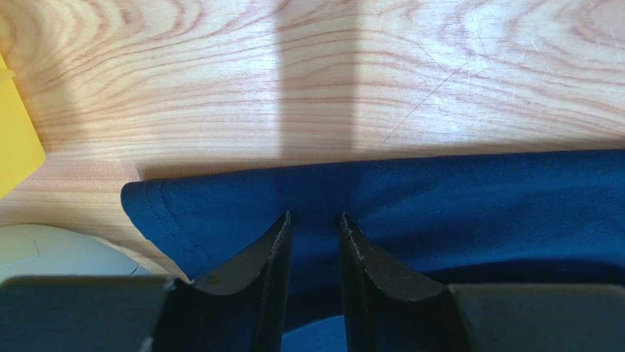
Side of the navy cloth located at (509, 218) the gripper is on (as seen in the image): left
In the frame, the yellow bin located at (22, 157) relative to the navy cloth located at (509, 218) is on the left.
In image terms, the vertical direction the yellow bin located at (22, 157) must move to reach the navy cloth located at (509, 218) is down.
